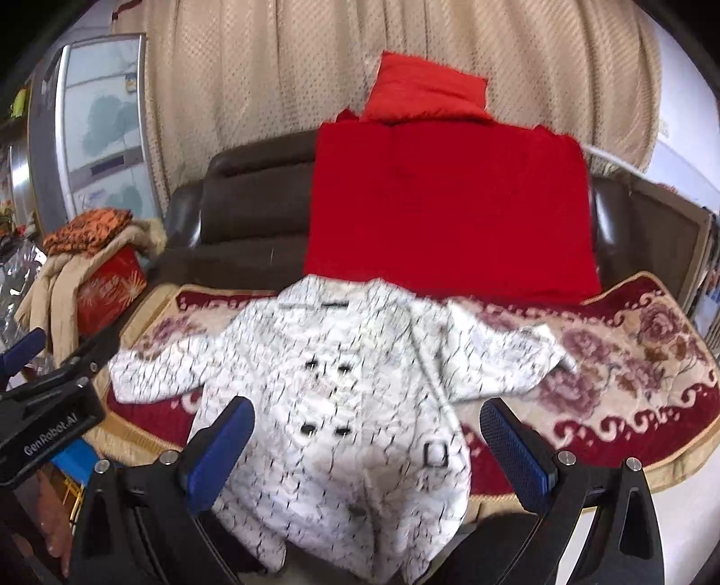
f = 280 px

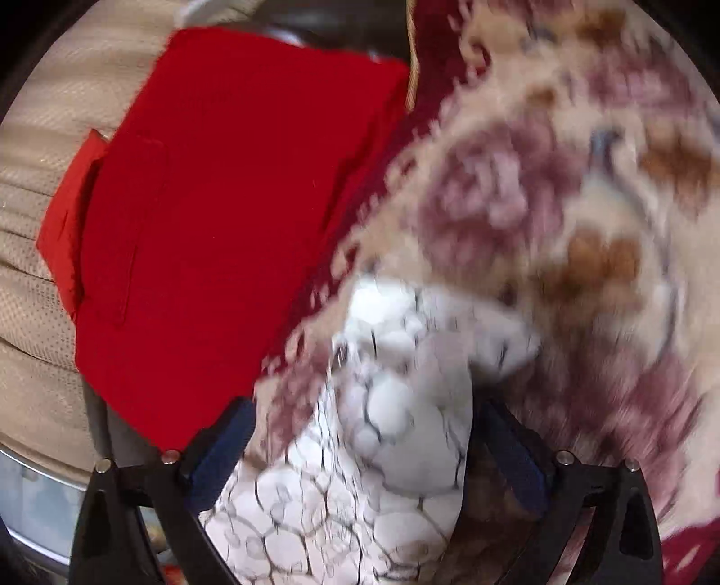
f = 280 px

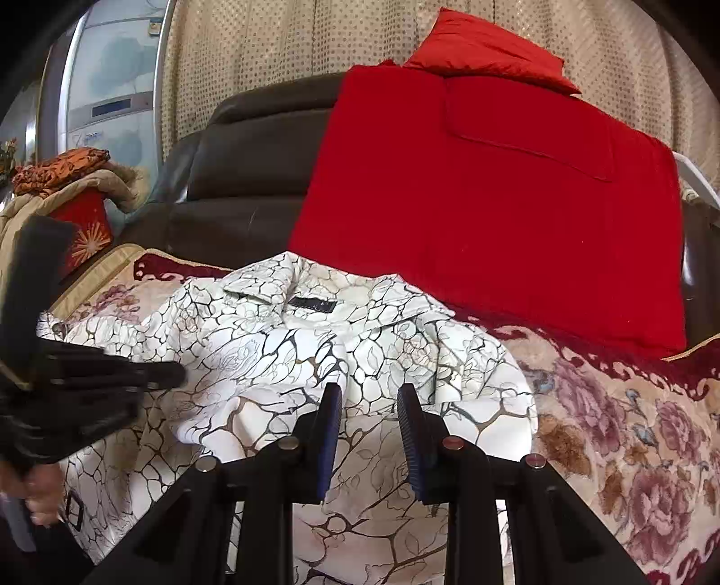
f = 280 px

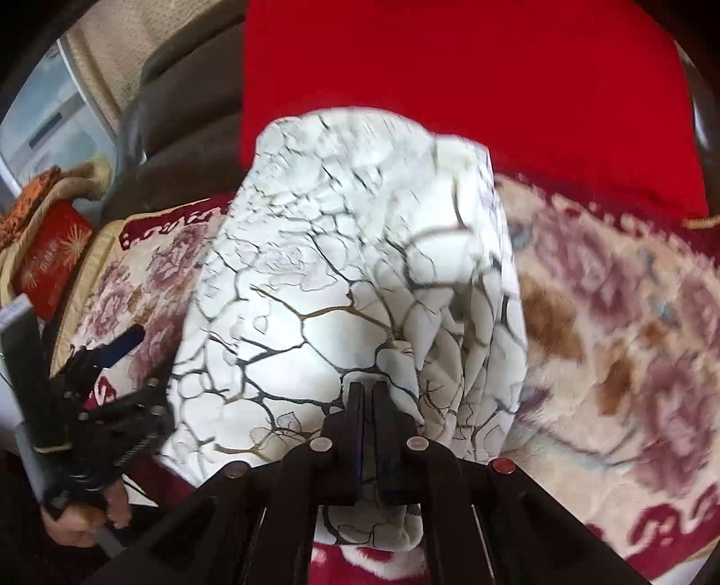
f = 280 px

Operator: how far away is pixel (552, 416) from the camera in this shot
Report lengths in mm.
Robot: I'd estimate 139 millimeters.
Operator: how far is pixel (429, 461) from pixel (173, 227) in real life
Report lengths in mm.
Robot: About 574 millimeters, straight-line.
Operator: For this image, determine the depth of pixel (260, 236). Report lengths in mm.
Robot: The depth is 195 millimeters.
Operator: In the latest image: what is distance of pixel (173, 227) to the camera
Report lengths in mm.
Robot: 429 millimeters or so.
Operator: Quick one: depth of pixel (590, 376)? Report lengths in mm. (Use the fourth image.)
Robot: I'd estimate 148 millimeters.
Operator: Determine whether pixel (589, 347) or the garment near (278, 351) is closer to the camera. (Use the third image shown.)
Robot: The garment near (278, 351) is the nearer one.
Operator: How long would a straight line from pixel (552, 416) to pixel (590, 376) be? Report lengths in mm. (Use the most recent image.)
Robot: Approximately 50 millimeters.
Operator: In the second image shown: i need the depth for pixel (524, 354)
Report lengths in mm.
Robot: It's roughly 106 millimeters from the lens.
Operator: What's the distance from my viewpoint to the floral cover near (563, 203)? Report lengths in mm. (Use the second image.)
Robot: Close to 106 millimeters.
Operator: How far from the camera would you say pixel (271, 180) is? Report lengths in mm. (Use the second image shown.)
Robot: About 338 millimeters from the camera.
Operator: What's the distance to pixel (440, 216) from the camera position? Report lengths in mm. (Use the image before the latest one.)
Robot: It's 439 millimeters away.
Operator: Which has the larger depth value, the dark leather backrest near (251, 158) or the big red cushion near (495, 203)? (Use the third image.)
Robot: That's the dark leather backrest.
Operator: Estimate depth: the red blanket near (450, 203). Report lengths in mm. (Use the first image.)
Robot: I'd estimate 698 millimeters.
